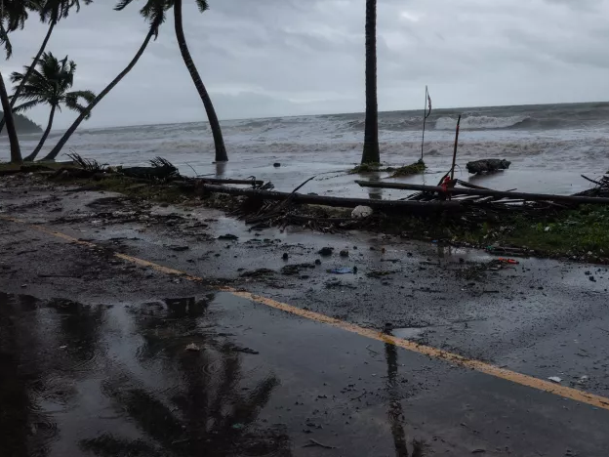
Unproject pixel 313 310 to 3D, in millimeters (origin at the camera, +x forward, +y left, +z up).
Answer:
(5065, -75, -651)

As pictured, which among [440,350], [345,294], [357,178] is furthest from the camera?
[357,178]

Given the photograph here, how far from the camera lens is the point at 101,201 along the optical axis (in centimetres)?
1198

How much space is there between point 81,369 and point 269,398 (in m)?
1.29

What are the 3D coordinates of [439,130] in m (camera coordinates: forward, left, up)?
(44.10, -9.50, 6.89)

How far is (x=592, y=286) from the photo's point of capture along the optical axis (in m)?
5.44

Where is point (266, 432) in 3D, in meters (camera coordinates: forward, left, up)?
(3.08, 0.18, -0.98)

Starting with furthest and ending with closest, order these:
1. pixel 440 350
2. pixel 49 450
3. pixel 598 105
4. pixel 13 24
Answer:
pixel 598 105, pixel 13 24, pixel 440 350, pixel 49 450

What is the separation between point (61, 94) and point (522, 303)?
3144 centimetres

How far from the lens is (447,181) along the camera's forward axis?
8.29 metres

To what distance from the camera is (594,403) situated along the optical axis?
3268 millimetres

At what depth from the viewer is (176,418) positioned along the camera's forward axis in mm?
3239

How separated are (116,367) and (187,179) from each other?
29.9 feet

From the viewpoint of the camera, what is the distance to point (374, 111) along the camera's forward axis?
62.2 ft

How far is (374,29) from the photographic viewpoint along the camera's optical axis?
18060 millimetres

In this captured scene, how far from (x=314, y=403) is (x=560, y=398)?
131 centimetres

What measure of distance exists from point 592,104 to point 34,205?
2515 inches

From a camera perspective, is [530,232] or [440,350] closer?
[440,350]

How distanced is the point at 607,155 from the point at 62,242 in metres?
18.5

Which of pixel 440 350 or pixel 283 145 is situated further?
pixel 283 145

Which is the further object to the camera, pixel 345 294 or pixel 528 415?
pixel 345 294

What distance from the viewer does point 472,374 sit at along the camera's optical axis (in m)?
3.68

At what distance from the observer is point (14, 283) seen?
622cm
